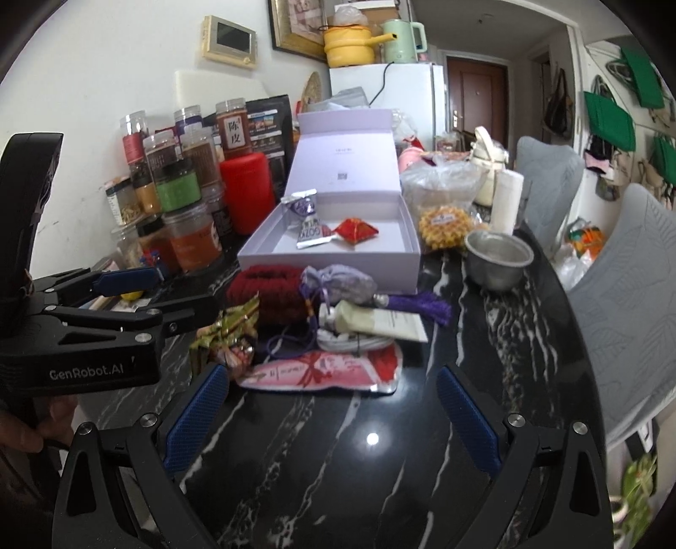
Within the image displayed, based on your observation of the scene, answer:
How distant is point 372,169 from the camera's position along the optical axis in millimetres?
469

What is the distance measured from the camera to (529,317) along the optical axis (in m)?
0.250

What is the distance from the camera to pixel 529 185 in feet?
1.215

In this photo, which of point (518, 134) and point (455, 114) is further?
point (455, 114)

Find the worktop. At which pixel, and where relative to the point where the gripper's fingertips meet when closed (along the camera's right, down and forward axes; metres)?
(380, 465), offset (0.034, 0.093, 0.027)

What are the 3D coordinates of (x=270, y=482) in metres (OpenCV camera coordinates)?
(-0.046, 0.144, 0.150)

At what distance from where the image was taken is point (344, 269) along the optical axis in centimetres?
25.1

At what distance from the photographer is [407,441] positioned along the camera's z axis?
170 millimetres

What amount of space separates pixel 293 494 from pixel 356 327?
150mm

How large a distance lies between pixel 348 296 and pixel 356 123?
0.480 m

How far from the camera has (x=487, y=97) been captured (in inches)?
94.46

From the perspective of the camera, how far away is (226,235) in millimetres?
444

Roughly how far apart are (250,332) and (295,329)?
0.057 meters

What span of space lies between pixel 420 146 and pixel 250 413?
903 millimetres

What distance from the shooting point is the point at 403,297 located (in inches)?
11.72

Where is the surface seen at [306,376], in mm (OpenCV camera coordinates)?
(-23, 78, 221)

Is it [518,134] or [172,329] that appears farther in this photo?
[518,134]

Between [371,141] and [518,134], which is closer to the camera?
[371,141]
